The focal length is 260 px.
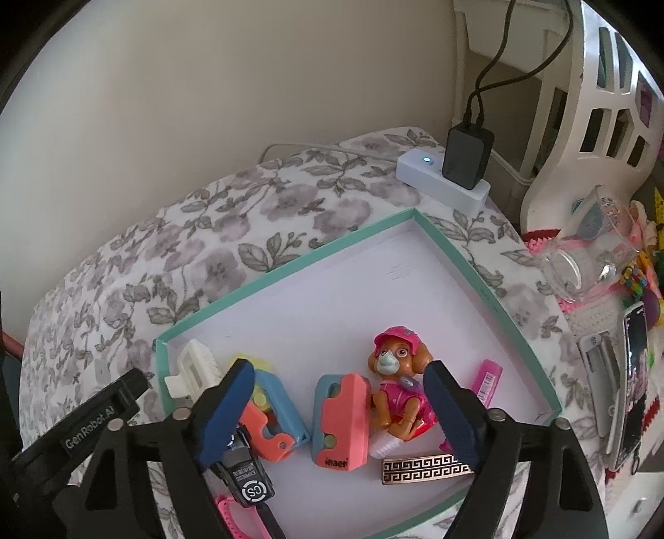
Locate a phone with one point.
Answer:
(630,386)

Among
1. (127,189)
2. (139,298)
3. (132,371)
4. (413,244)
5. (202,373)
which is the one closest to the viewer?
(132,371)

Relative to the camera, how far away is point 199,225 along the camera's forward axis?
32.1 cm

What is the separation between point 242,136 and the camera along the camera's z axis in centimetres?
34.9

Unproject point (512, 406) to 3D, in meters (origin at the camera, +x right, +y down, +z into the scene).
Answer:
(0.144, 0.094, 0.157)

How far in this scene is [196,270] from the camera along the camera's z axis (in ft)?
0.899

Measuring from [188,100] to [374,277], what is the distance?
0.393m

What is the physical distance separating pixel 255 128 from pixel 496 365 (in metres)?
0.455

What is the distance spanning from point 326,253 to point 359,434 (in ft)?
0.508

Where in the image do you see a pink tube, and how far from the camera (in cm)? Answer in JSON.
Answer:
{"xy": [487, 382], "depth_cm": 15.9}

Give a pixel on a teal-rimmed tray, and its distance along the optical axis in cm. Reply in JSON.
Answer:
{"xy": [290, 270], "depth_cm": 22.8}

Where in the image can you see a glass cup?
(589, 261)

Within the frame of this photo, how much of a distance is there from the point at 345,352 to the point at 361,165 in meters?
0.259

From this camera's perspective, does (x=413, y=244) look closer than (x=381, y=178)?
Yes

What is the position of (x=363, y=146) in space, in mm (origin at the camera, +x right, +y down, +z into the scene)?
(43, -229, 351)

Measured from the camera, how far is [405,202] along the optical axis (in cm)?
27.9

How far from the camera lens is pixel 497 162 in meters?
0.302

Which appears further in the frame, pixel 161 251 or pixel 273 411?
pixel 161 251

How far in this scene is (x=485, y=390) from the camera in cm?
15.5

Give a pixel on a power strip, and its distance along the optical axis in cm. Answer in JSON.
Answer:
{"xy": [439, 178], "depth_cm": 25.3}

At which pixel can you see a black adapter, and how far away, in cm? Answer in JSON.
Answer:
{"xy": [466, 158], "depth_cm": 21.0}

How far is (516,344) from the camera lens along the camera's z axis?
16.6 centimetres

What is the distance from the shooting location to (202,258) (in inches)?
11.16
